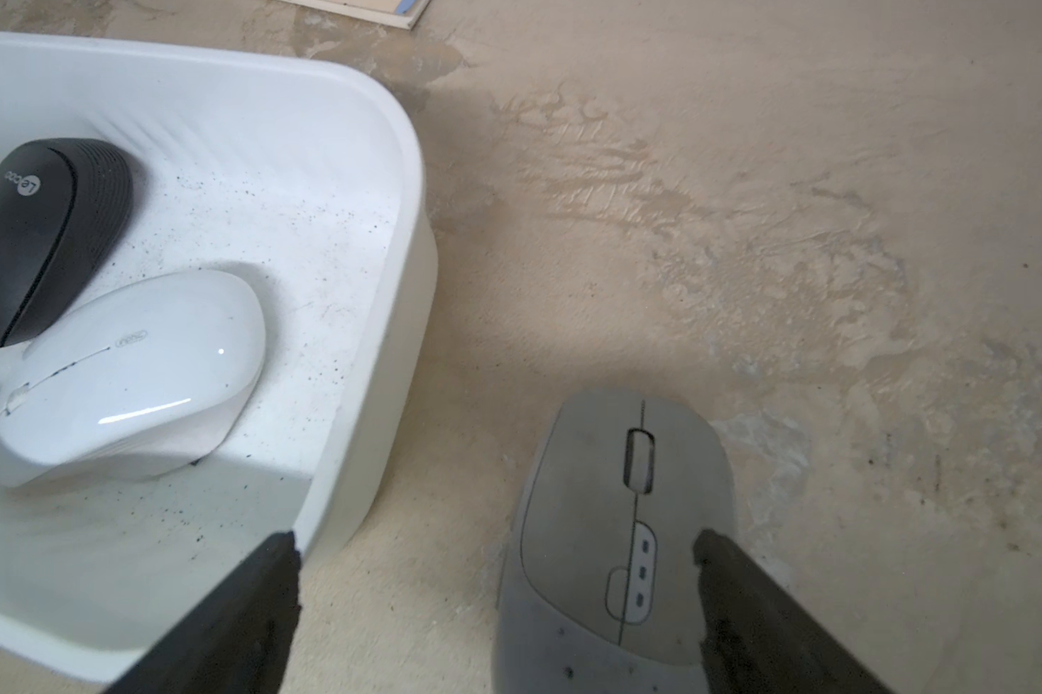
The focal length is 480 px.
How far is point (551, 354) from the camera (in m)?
0.186
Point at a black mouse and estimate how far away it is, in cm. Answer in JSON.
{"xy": [47, 216], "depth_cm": 20.8}
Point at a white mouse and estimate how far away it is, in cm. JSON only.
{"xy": [123, 397], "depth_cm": 17.1}
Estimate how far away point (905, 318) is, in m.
0.172
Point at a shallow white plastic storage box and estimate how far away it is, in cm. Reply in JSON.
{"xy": [275, 148], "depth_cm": 20.5}
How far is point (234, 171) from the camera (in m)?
0.230
